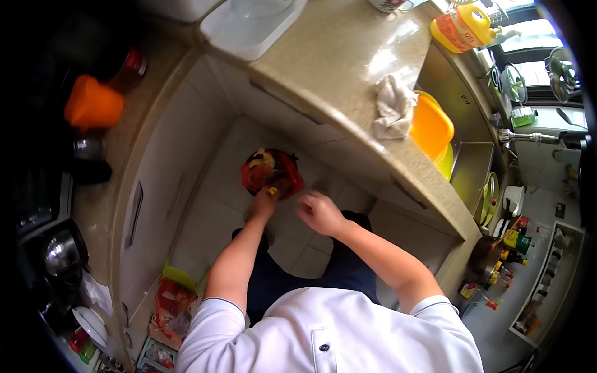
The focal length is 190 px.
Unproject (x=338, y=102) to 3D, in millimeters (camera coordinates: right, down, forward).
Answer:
(67, -153, 332)

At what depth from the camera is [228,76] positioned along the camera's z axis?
1.788ft

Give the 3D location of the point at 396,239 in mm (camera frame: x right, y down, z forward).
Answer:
(464, 274, 836)

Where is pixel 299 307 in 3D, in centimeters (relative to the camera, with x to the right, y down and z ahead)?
(-0.5, 21.6, 28.3)

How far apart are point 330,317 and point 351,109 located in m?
0.369

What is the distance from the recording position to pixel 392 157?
367 mm

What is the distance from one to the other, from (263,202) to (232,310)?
14.39 inches

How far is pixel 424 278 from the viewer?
0.282m

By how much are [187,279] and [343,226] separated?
0.871 m

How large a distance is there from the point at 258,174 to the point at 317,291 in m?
0.562

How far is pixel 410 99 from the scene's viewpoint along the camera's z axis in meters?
0.317

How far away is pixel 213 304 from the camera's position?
0.256m

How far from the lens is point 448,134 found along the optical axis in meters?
0.445

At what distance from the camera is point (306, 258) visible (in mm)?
1107

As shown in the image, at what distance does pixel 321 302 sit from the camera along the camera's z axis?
0.296 meters

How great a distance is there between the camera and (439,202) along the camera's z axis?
423 millimetres
